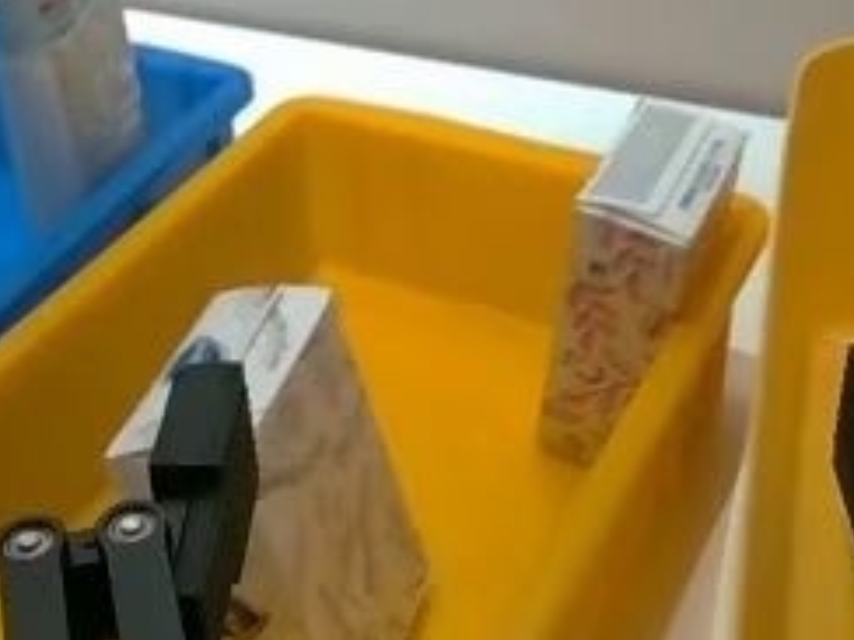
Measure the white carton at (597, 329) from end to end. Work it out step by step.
Physical size: about 11.5 cm
Edge pixels: (547, 450), (688, 111)
Size in the image = sqrt((688 - 547)^2 + (450 - 111)^2) = 367 px
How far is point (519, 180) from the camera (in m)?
0.464
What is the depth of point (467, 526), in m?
0.416
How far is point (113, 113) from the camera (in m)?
0.469
